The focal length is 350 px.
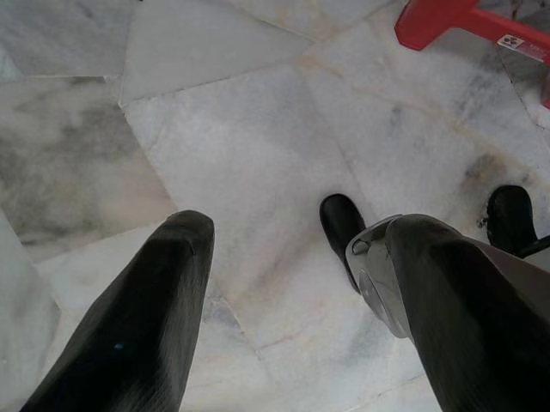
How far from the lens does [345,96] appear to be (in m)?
0.63

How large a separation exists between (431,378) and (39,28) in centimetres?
84.1

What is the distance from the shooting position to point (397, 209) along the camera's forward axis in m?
0.64

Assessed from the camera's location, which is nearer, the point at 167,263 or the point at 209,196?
the point at 167,263

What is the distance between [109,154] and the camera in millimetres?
664

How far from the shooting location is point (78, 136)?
66.6 centimetres

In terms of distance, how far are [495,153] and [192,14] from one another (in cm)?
60.4

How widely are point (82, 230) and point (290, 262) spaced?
16.16 inches

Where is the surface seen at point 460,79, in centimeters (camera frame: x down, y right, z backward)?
(-22.4, 32.2, -62.2)

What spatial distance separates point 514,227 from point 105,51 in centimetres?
80.1

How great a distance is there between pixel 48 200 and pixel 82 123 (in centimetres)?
16.7

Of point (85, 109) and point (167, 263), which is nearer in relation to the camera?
point (167, 263)

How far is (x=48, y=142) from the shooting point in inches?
26.46

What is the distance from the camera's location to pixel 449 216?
2.107ft

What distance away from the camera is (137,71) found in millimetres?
648

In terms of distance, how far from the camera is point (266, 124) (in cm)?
64.2

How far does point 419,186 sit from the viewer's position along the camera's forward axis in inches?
25.19

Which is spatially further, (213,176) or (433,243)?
(213,176)

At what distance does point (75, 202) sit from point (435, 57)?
0.72 m

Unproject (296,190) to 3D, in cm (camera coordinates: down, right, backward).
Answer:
(-2.7, 3.3, -64.9)

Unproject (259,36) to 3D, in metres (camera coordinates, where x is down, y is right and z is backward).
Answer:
(-0.304, -0.034, -0.630)
